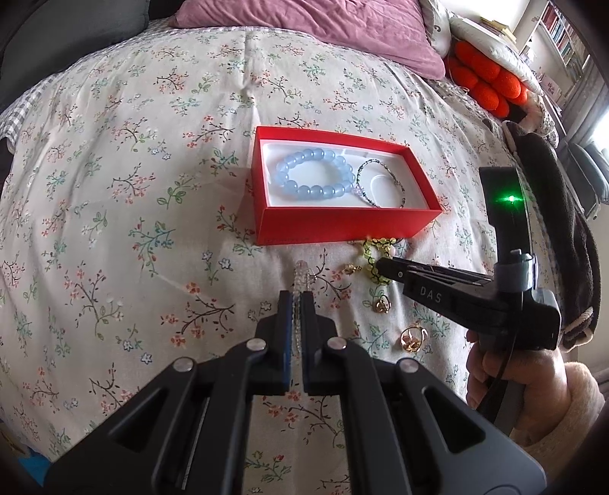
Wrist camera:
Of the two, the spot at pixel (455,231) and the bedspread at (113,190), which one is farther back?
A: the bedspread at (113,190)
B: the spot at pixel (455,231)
B
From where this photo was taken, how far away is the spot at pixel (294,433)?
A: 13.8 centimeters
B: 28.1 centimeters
A
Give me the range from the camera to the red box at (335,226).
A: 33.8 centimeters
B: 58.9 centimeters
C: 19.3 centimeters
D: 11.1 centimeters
C
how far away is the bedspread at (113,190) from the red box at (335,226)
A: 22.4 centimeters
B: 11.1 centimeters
A
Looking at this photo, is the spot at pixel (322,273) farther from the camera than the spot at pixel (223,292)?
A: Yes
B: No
A
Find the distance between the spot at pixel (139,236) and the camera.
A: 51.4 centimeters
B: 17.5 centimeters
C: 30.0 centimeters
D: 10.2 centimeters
B
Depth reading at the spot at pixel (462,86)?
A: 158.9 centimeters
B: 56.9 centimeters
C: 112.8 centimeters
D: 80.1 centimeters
B
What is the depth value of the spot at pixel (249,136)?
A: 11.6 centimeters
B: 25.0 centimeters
B
